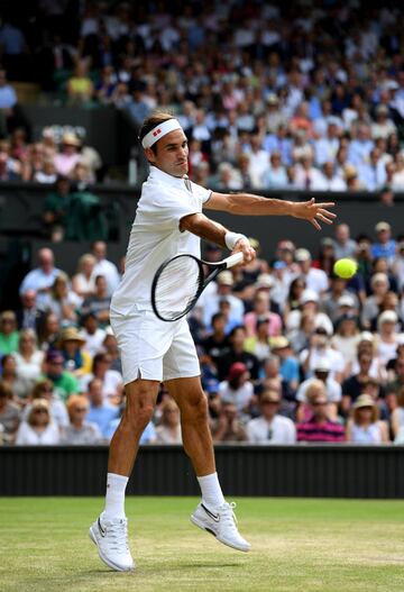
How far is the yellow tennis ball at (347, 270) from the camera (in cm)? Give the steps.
Edge pixels: (333, 268), (357, 268)
True span ≈ 13.3 cm
Apparent span = 357 − 333 = 24 px
Focal length ≈ 1420 px
Depth = focal length × true span / apparent span = 1420 × 13.3 / 24 = 786.9 cm
